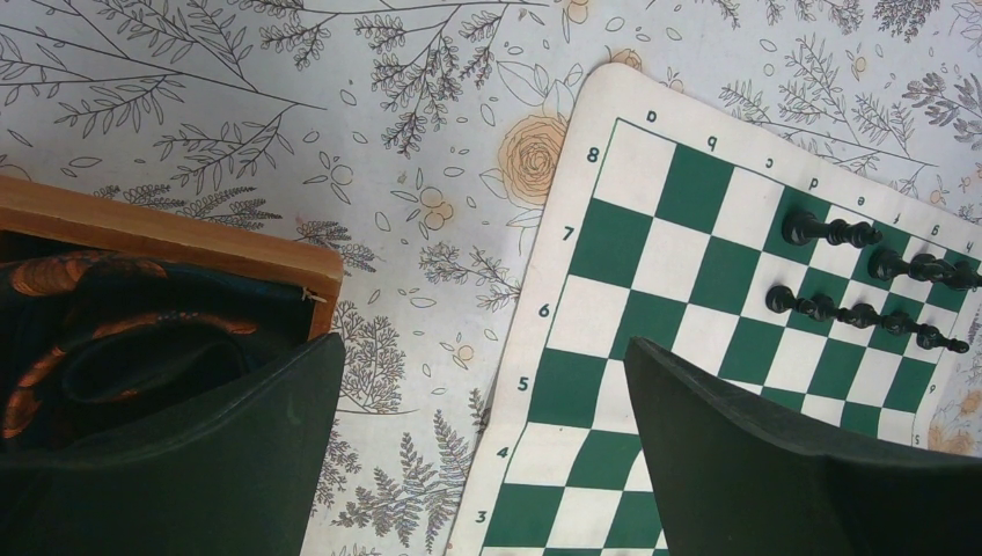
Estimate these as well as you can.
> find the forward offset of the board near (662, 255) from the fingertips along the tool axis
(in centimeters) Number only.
8.9
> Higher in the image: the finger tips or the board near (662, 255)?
the board near (662, 255)
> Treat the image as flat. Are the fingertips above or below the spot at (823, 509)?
above
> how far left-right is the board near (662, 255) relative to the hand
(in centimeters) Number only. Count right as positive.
8.7
